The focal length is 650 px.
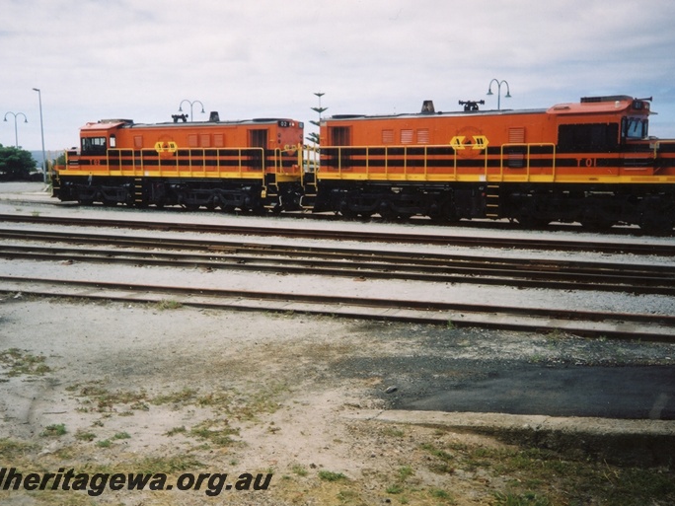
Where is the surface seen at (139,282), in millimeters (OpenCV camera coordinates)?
(-3705, 554, 12251)

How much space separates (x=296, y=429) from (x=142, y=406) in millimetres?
1571

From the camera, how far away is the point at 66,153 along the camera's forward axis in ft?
96.7

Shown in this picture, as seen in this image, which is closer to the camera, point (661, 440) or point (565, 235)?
point (661, 440)

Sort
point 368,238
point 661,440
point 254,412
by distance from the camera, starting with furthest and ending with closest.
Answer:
1. point 368,238
2. point 254,412
3. point 661,440

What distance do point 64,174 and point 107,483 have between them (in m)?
27.7

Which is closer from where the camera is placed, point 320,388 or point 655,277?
point 320,388

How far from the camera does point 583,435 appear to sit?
202 inches

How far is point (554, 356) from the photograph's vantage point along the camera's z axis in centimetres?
769

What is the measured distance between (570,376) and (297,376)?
9.44ft

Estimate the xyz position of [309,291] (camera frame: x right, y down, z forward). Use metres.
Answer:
(-0.49, 0.67, 11.45)

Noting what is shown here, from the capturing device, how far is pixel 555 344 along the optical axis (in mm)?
8238

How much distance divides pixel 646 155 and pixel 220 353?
576 inches

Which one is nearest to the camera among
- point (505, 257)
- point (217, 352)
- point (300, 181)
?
point (217, 352)

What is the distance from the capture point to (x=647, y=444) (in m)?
4.97

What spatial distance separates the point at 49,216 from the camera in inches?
918

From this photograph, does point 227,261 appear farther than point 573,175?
No

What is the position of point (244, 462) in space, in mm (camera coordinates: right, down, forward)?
(-703, 1577, 4929)

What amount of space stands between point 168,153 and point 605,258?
59.4 feet

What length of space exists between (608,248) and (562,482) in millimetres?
11568

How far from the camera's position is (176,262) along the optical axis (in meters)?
14.1

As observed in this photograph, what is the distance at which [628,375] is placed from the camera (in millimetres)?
6756

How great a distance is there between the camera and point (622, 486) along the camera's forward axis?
15.1 feet
